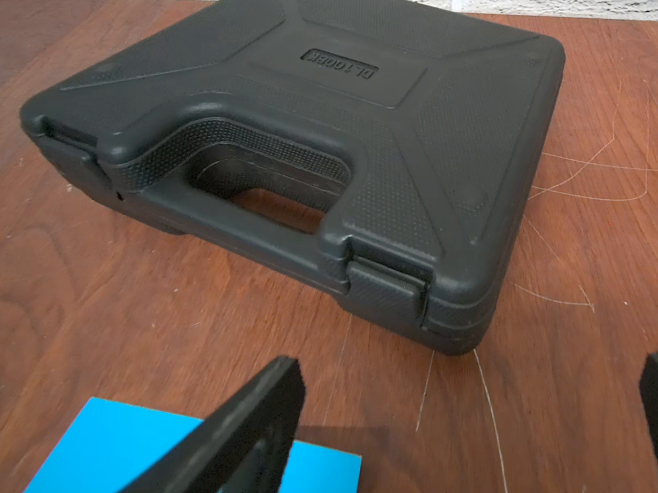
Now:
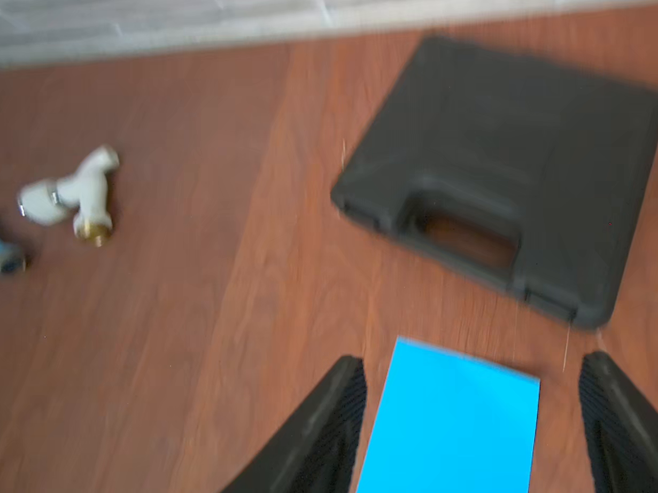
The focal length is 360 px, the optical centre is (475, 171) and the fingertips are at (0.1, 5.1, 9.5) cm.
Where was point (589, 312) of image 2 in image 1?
[452, 282]
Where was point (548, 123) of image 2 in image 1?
[418, 52]
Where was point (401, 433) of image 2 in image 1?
out of view
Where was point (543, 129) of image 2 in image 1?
[410, 57]
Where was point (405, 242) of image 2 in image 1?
[150, 202]
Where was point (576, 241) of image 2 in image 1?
[440, 178]
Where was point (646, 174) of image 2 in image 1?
[544, 125]
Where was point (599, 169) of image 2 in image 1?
[482, 99]
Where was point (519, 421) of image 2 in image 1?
out of view
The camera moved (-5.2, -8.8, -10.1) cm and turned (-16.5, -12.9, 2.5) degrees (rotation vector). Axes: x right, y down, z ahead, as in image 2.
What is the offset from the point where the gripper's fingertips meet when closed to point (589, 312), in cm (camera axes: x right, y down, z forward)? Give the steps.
Match in image 1: (452, 282)
Lens distortion: small
Corrected for the turn = (452, 282) rotated by (16.5, 12.9, -2.5) degrees = (536, 174)
Parallax in y = 174 - 312 = -138 px
Pixels from centre = 174 - 171 = 3 px
Depth = (focal length · move down - pixels from centre · move ahead) / parallax = (360 · (-8.8) - 3 · (-10.1)) / (-138) = (-3168 - (-30.3)) / (-138) = -3137.7 / (-138) = 22.7 cm
Right of the camera ≈ 7.3 cm
Down from the camera ≈ 8.3 cm
From the fingertips = (right, down, depth) - fingertips = (7.3, 8.3, 22.7) - (0.1, 5.1, 9.5) = (7.2, 3.2, 13.2) cm
If I closed now, would that point be between the fingertips? no
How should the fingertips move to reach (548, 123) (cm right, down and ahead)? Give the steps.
Match in image 1: (418, 52)
Lens distortion: small
Corrected for the turn = (418, 52) rotated by (16.5, 12.9, -2.5) degrees = (489, -75)
Parallax in y = -75 - 123 = -198 px
Pixels from centre = -75 - 171 = -246 px
Depth = (focal length · move down - pixels from centre · move ahead) / parallax = (360 · (-8.8) - (-246) · (-10.1)) / (-198) = (-3168 - 2484.6) / (-198) = -5652.6 / (-198) = 28.5 cm
Right of the camera ≈ 5.8 cm
Down from the camera ≈ -3.6 cm
From the fingertips = (right, down, depth) - fingertips = (5.8, -3.6, 28.5) - (0.1, 5.1, 9.5) = (5.7, -8.7, 19.0) cm
If I closed now, would that point be between the fingertips? no
